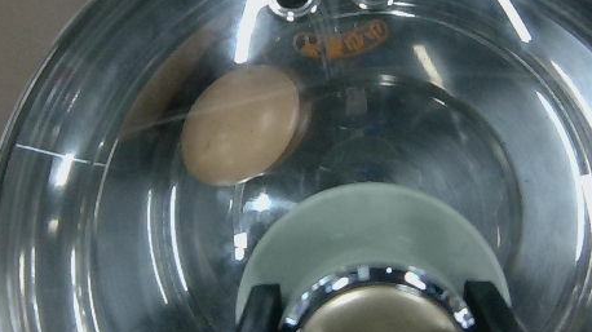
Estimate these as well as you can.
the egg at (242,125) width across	2in.
